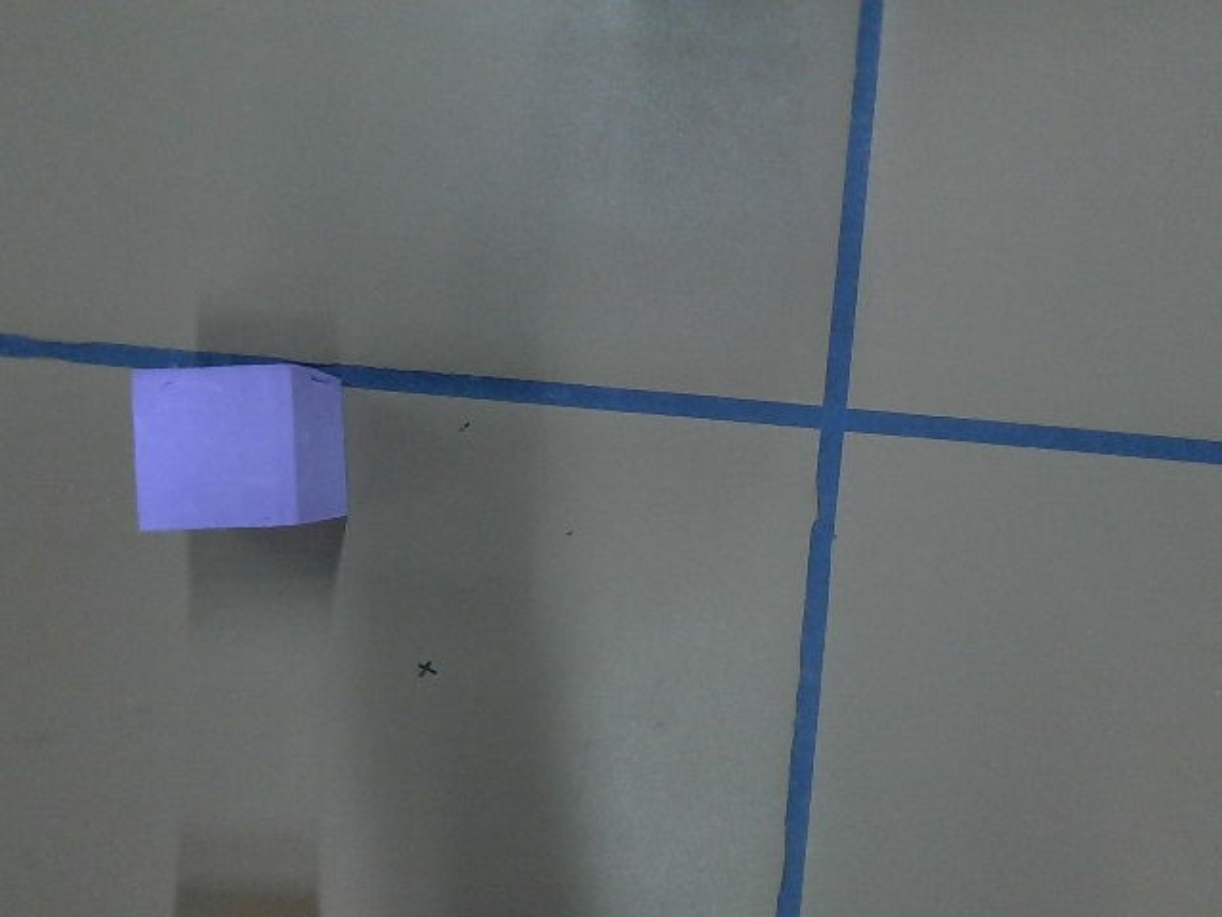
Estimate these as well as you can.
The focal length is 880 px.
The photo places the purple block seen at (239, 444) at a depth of 327 mm.
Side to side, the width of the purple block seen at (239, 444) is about 78 mm.
